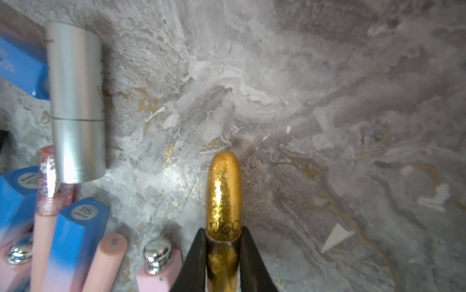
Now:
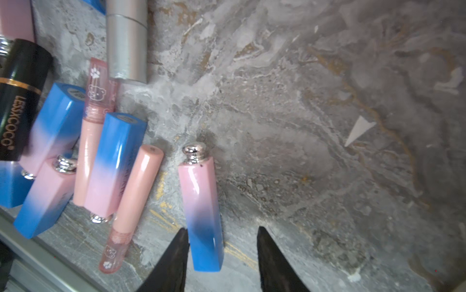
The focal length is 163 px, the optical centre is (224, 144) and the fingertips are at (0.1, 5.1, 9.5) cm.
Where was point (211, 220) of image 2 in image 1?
out of view
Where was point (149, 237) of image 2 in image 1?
out of view
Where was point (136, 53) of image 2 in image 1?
[88, 151]
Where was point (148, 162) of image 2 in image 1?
[106, 265]
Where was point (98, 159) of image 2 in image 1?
[51, 260]
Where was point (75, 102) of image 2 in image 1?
[26, 195]
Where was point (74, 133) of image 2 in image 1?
[29, 219]
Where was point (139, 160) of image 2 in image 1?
[96, 263]
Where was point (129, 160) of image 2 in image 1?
[88, 256]
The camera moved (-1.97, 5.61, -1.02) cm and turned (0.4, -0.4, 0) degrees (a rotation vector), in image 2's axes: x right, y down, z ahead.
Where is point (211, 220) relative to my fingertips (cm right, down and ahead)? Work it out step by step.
Same point in image 1: out of view, so can't triangulate
Depth by eye: about 10.4 cm
Right of the camera: about -0.8 cm
Down from the camera: about 4.5 cm
Offset = (right, down, depth) - fingertips = (-0.8, 4.5, 10.4) - (0.1, 5.1, 9.5) = (-0.9, -0.6, 0.9) cm
Between the fingers? maybe
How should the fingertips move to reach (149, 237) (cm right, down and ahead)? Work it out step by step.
Same point in image 1: out of view, so can't triangulate
Depth by eye: about 13.5 cm
Right of the camera: about -6.2 cm
Down from the camera: about 7.2 cm
Offset = (right, down, depth) - fingertips = (-6.2, 7.2, 13.5) - (0.1, 5.1, 9.5) = (-6.3, 2.1, 4.0) cm
Between the fingers? no
